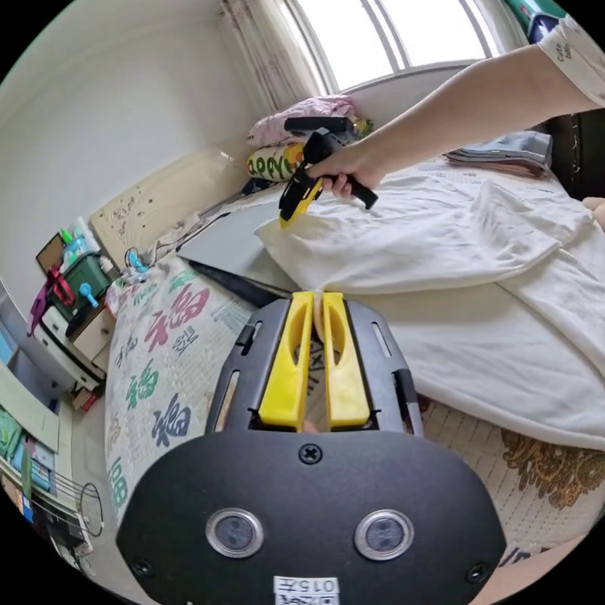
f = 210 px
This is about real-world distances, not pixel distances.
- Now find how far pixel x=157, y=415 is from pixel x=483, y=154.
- They're about 113 centimeters apart.
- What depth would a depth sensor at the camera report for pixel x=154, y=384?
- About 33 centimeters from the camera.
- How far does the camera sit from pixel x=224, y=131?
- 164 centimeters from the camera.
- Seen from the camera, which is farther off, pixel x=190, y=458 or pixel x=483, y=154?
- Pixel x=483, y=154 is further away.
